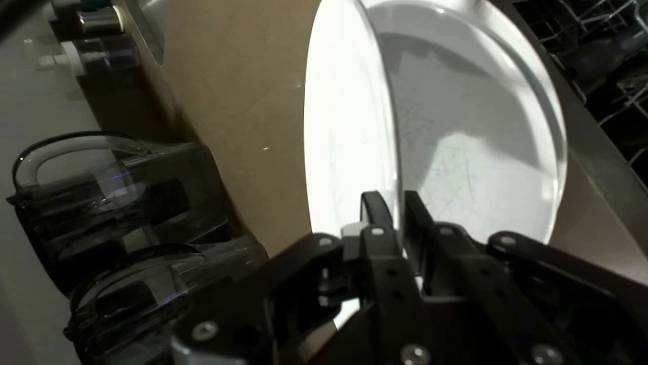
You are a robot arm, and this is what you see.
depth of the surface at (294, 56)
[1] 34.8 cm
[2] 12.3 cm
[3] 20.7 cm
1
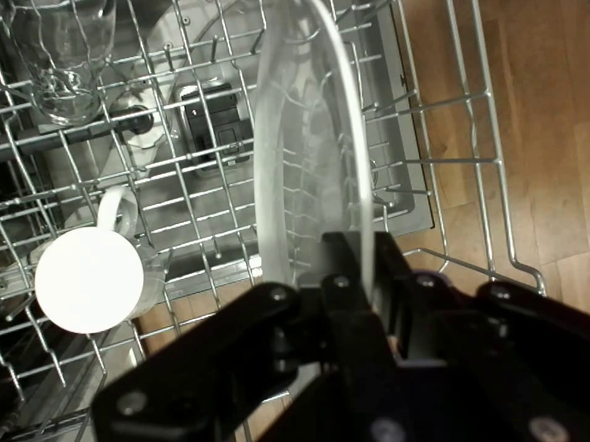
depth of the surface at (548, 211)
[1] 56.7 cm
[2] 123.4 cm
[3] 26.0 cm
2
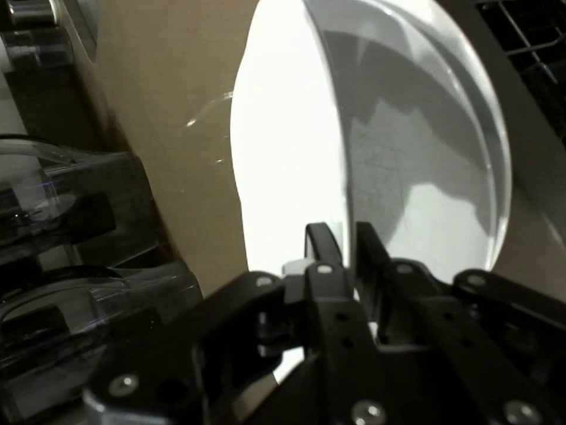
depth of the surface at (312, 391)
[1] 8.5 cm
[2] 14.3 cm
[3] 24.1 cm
1
